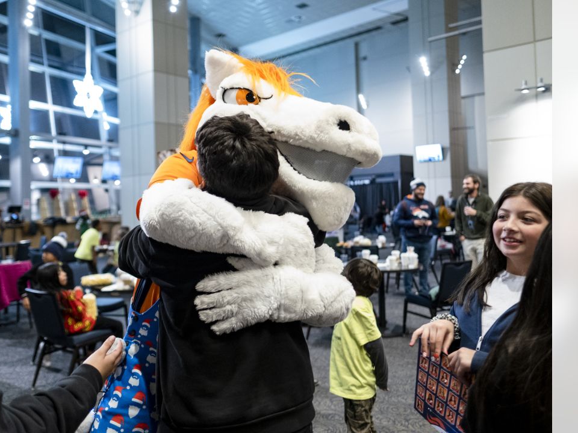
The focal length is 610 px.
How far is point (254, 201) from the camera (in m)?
1.41
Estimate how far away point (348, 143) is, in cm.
147.1
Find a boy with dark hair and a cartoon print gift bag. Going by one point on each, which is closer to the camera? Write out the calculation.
Boy with dark hair: at (191, 343), depth: about 141.2 cm
Cartoon print gift bag: at (133, 371), depth: about 158.7 cm
Depths: 141.2 < 158.7
Closer to the camera: boy with dark hair
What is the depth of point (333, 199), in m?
1.50
